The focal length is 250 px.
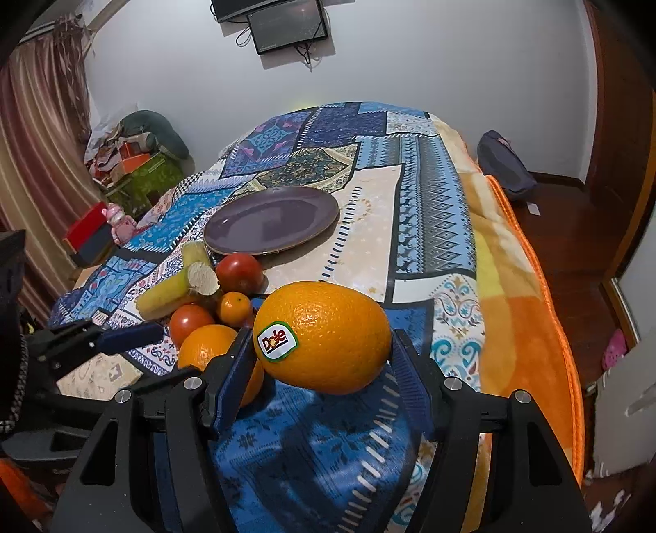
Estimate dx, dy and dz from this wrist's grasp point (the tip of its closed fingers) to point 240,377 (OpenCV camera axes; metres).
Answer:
(-0.031, 0.003, -0.043)

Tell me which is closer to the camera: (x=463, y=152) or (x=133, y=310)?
(x=133, y=310)

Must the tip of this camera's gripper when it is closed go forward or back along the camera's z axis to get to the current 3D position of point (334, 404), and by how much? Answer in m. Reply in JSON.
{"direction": "forward", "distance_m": 0.030}

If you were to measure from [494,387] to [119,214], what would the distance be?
4.090ft

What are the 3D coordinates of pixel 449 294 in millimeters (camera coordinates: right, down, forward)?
(112, 19, 200)

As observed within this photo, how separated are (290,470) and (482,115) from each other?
5.656ft

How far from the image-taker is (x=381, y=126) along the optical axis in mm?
512

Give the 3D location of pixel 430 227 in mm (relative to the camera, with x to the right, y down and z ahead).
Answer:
(118, -47, 251)

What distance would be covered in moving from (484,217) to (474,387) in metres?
0.184

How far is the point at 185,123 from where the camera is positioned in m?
1.309

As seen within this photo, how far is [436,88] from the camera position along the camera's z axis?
3.362 ft

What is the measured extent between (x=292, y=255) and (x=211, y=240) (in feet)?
0.382

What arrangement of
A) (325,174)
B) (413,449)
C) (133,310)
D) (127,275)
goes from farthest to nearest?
1. (325,174)
2. (127,275)
3. (133,310)
4. (413,449)

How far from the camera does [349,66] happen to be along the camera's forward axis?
3.363 ft

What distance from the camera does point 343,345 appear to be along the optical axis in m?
0.086

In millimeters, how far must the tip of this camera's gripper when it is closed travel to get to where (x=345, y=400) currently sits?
63

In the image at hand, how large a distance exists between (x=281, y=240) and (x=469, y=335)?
9.19 inches

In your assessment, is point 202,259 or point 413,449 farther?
point 202,259

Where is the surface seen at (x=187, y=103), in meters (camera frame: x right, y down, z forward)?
(-0.861, -1.096, 1.205)

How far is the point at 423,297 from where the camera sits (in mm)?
207

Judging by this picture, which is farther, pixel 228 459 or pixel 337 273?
pixel 337 273

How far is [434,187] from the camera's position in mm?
279

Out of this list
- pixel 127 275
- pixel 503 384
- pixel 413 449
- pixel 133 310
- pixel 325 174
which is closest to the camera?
pixel 413 449

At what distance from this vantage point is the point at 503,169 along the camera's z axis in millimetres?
1044

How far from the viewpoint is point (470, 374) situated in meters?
0.151

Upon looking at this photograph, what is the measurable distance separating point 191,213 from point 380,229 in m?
0.380

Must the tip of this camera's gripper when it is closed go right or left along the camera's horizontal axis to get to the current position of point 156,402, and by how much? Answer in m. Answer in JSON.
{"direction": "left", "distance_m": 0.056}
